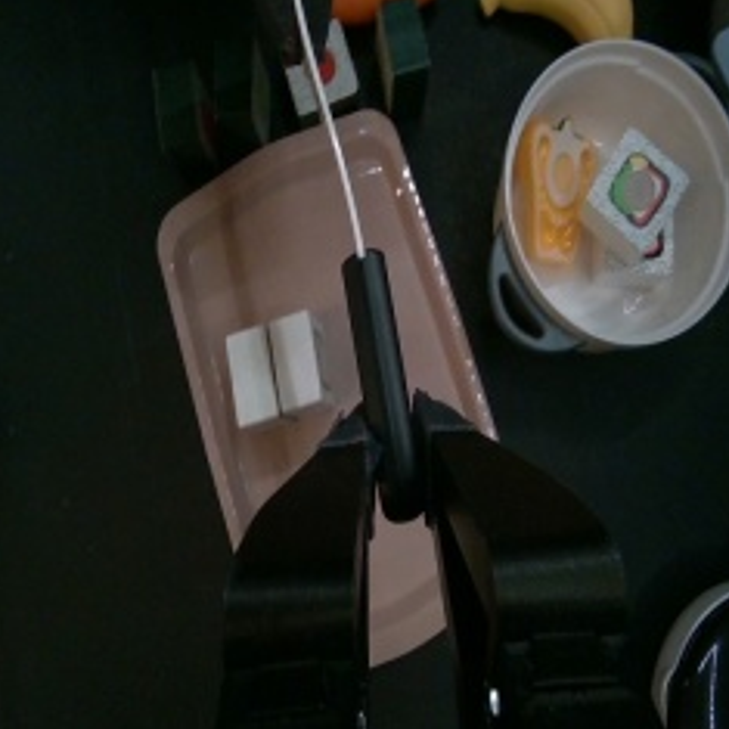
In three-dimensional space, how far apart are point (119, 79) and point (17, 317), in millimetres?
107 mm.
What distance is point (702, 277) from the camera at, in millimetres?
208 mm.
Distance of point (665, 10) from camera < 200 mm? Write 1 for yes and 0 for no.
0
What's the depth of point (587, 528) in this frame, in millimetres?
77 mm.
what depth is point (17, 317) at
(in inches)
9.7 in.
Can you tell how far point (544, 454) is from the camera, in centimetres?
23.1 cm.
